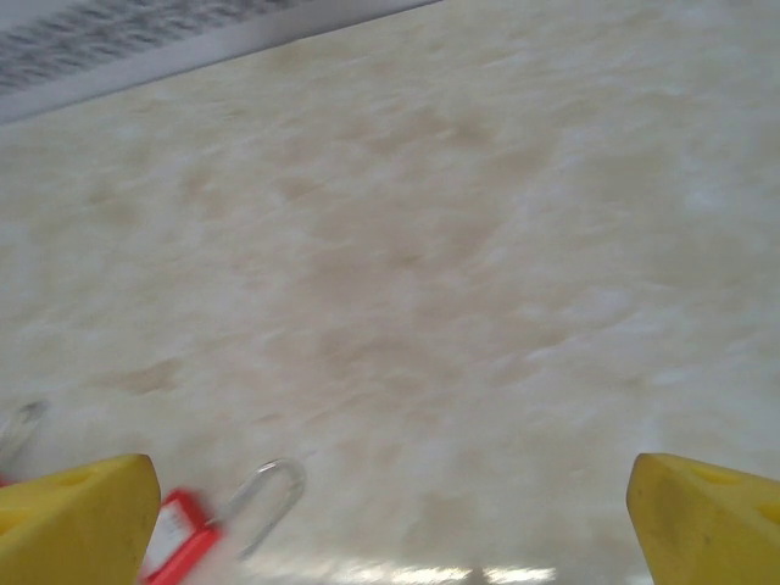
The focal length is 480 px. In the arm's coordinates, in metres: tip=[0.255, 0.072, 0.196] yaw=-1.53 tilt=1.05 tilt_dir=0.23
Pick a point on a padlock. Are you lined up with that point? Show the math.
Padlock: at (188, 533)
Spot straight below the gripper: (506, 554)
Error right in the picture: about -0.185 m
Error up in the picture: about 0.016 m
Picture right, in the arm's axes = (cos(yaw), sin(yaw)) = (cos(-1.53), sin(-1.53)) = (0.041, -0.999)
Picture up, in the arm's axes = (-sin(yaw), cos(yaw)) = (0.999, 0.041)
Move = error right * picture right + error up * picture up = -0.185 * (0.041, -0.999) + 0.016 * (0.999, 0.041) = (0.008, 0.185) m
Target = tip + move = (0.255, 0.072) + (0.008, 0.185) = (0.263, 0.257) m
Length of the move = sqrt(0.008^2 + 0.185^2) = 0.185 m
Lined up (within 0.02 m)? 0.185 >= 0.02, so no
